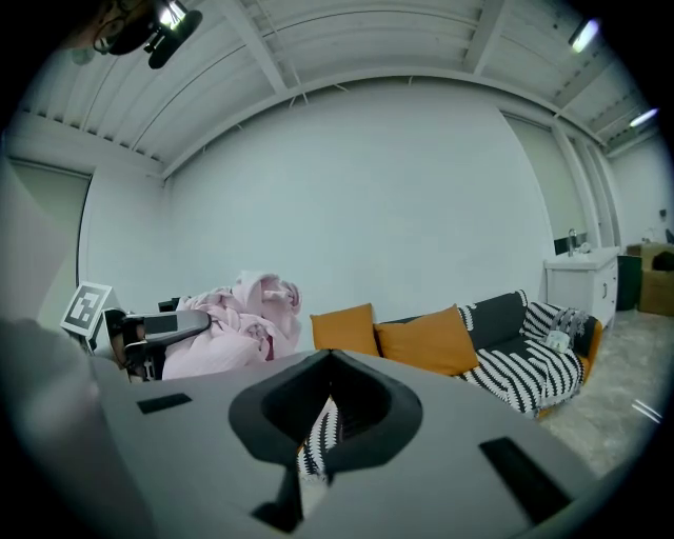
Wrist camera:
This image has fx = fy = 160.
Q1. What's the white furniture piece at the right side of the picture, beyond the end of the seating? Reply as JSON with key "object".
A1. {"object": "sink cabinet"}

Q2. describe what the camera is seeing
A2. A fisheye view of a white-walled room with a grey gripper in the foreground, a bundle of pink fabric on the left, and a sofa with orange cushions and black-and-white patterned fabric on the right.

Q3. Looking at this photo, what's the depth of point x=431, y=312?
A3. 36 in

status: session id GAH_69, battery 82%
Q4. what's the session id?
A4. The session id is GAH_69.

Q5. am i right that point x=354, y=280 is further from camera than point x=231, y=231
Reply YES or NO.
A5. NO

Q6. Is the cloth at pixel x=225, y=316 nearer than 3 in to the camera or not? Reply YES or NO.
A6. NO

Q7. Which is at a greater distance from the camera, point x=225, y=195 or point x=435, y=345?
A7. point x=225, y=195

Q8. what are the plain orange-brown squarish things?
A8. Cushions

